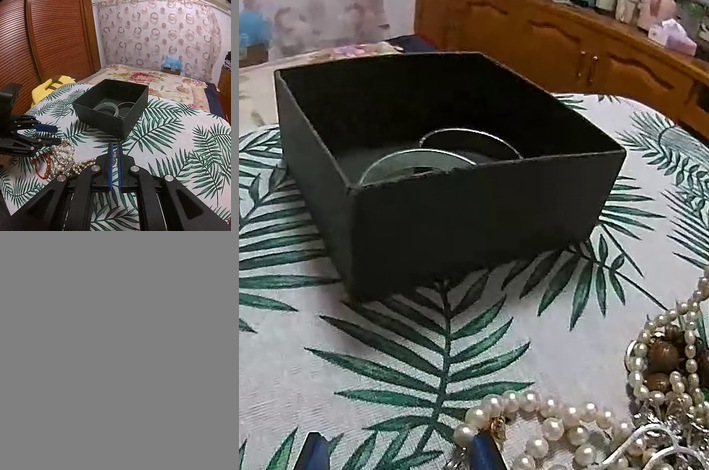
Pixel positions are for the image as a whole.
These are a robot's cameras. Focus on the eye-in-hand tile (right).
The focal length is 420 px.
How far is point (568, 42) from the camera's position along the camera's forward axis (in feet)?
4.74

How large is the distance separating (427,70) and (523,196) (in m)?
0.12

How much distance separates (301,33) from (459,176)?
2.06 m

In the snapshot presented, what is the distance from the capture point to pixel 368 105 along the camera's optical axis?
0.23 metres

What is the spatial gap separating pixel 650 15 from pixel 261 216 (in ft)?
5.41

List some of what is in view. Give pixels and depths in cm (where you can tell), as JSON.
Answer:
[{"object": "thin pearl strand", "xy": [707, 283]}, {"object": "black open box", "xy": [456, 180], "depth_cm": 14.0}]

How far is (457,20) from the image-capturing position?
6.106 feet

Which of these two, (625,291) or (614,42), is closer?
(625,291)

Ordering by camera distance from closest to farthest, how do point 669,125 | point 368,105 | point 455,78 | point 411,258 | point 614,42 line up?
point 411,258, point 368,105, point 455,78, point 669,125, point 614,42

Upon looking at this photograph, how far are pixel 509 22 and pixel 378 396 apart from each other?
178.9cm

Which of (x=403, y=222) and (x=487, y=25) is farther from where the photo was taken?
(x=487, y=25)

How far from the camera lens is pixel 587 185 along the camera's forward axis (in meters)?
0.18

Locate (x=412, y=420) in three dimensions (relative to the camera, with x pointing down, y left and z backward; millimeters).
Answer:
(60, 19, -128)

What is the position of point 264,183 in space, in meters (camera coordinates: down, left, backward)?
(-0.032, 0.111, -0.210)

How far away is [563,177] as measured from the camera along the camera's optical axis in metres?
0.17

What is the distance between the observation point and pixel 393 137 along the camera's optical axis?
252mm

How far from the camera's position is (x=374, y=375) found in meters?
0.14

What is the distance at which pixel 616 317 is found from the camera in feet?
0.60
